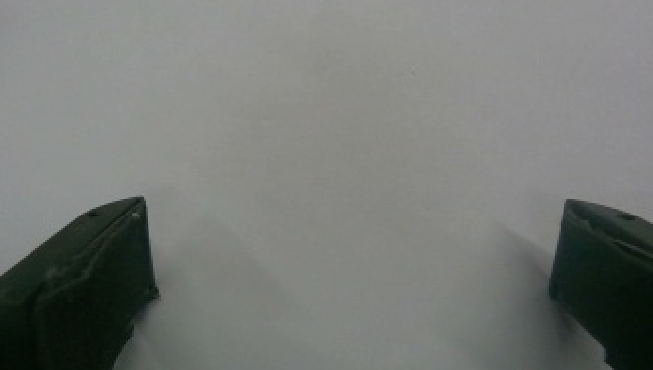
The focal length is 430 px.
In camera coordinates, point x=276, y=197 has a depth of 11.0 centimeters.
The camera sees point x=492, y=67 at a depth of 13.2 centimeters.
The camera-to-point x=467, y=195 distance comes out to 11.2 centimeters.
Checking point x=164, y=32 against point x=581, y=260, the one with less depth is point x=581, y=260.
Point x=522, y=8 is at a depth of 14.5 centimeters.
